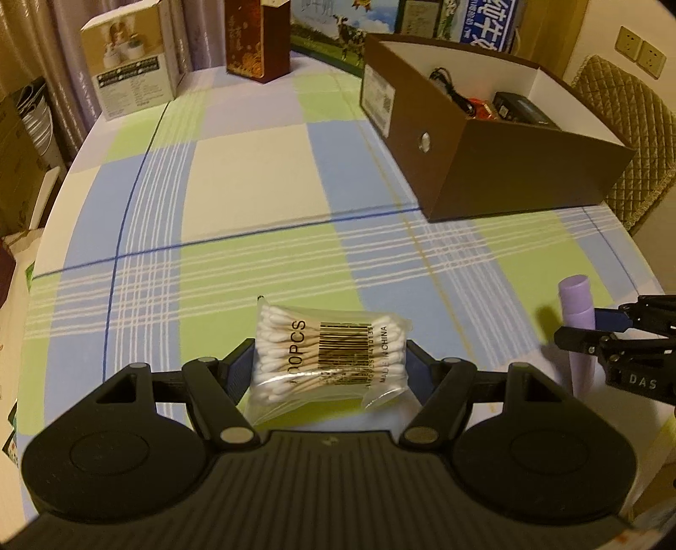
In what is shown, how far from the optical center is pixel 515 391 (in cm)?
7.3

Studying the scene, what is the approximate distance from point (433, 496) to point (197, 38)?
59.44 inches

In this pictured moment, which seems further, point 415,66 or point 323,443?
point 415,66

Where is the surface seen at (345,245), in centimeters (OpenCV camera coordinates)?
(1.4, -2.1, 28.2)

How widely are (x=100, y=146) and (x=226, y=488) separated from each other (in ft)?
1.68

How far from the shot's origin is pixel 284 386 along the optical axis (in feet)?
0.42

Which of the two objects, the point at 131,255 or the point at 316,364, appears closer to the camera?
the point at 316,364

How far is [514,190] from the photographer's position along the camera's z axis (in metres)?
0.28

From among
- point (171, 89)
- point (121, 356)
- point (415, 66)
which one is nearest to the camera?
point (121, 356)

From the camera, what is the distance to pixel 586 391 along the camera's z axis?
0.18 metres

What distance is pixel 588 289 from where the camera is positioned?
0.18 m

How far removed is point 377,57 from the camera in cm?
31.8

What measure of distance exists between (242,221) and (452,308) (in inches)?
8.12

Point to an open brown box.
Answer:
(507, 178)

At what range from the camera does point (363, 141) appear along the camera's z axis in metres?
0.37

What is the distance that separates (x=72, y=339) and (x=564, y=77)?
1.30 meters

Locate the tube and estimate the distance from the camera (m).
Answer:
(573, 291), 0.183 m

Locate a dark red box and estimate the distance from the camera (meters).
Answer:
(257, 37), 0.389 meters

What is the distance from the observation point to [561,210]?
0.34 m

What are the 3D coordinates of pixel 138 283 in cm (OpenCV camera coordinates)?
(-17.2, 1.3, 24.7)
